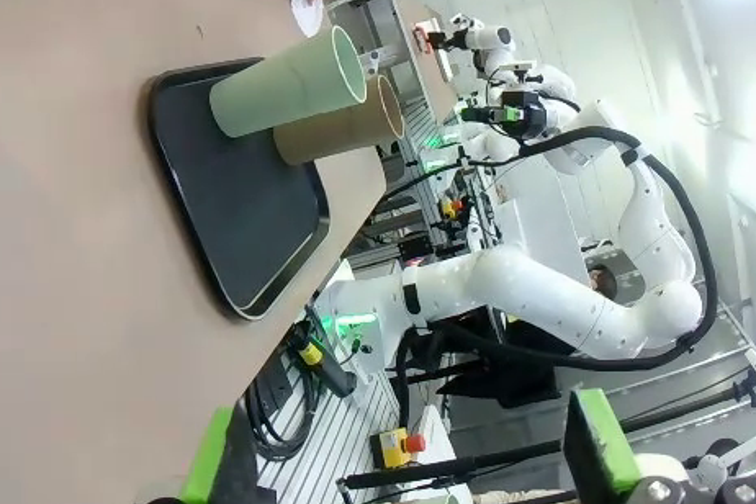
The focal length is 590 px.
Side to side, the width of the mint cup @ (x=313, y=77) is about 7.3 cm.
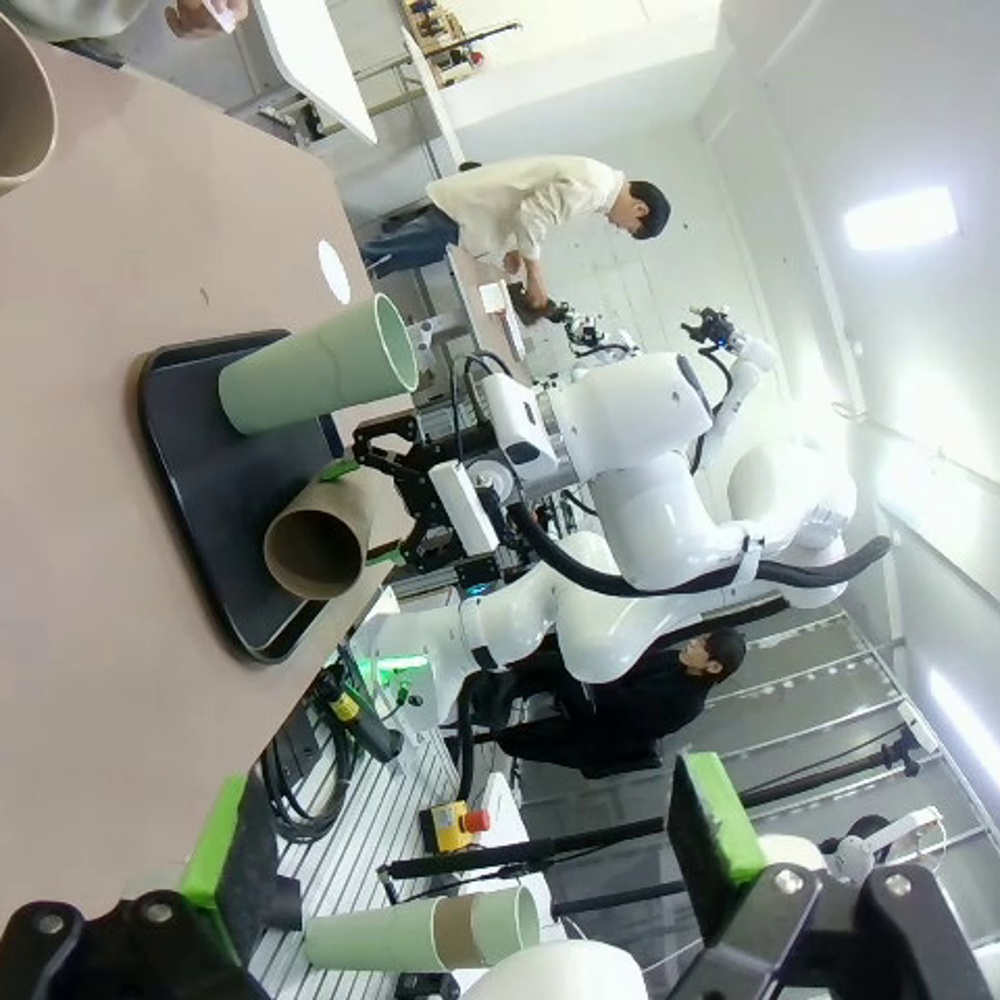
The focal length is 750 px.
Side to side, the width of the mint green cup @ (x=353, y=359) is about 7.1 cm.
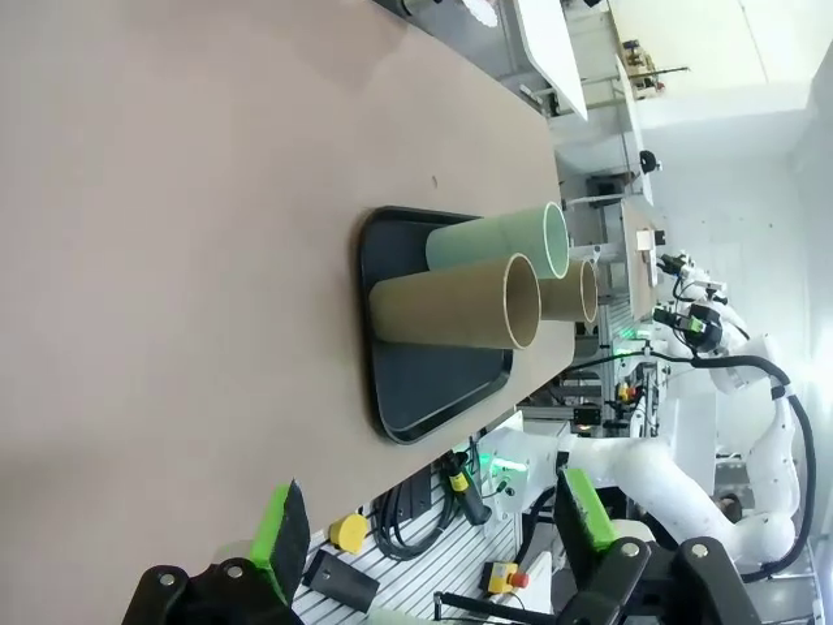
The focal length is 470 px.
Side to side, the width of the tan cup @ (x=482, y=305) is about 6.9 cm.
